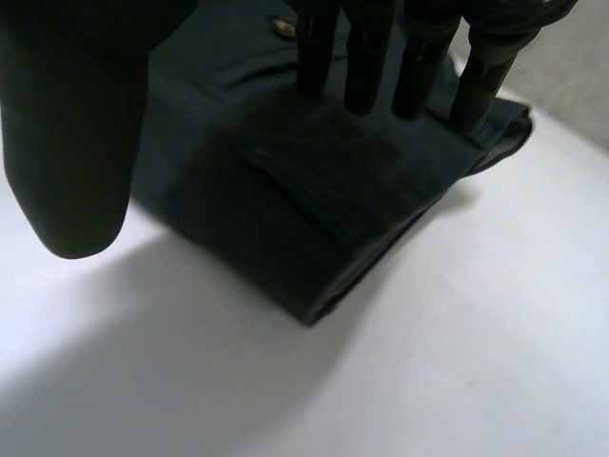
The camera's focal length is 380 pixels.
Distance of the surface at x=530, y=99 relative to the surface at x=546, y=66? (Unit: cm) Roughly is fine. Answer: ~5cm
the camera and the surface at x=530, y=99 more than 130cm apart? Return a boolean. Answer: False
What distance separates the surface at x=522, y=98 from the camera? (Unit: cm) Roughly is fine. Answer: ~61cm
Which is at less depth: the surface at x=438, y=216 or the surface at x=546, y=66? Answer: The surface at x=438, y=216
